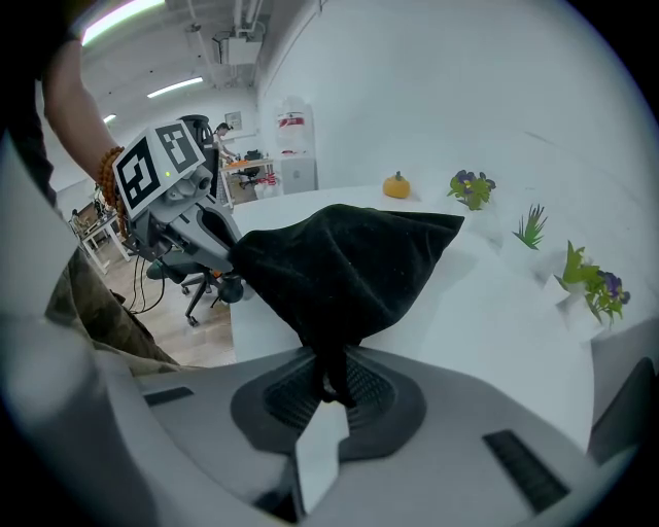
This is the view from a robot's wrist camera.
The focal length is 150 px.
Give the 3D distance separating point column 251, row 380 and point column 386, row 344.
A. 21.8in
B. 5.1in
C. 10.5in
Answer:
B
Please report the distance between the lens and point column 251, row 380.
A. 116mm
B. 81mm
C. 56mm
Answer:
C
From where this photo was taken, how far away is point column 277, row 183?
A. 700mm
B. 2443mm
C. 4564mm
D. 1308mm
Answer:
D
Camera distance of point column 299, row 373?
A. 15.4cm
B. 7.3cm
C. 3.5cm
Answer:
B
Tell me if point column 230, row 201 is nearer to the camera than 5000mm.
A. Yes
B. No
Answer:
A
